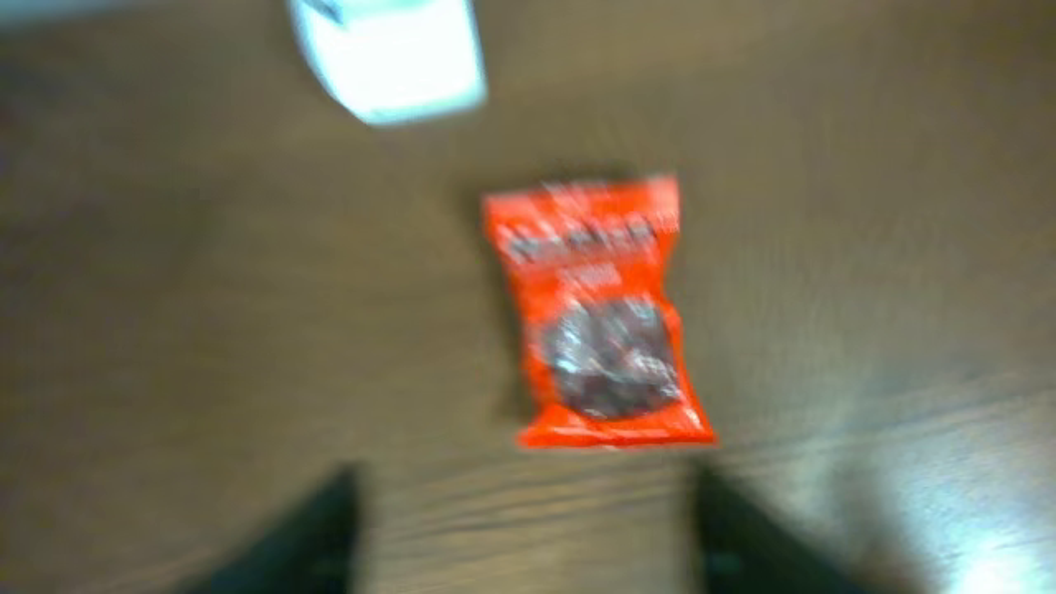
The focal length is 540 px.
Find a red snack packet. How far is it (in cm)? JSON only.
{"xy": [581, 236], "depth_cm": 32.2}
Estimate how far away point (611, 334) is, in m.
0.316
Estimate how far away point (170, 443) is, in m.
0.347
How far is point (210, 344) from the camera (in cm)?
35.5
